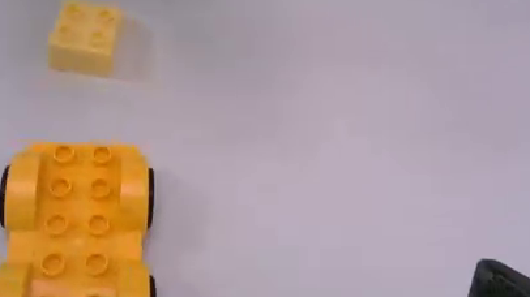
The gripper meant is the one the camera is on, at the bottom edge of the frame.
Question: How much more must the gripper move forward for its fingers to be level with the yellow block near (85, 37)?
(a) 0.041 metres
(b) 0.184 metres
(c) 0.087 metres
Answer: b

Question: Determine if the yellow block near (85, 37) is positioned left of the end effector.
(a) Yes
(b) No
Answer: a

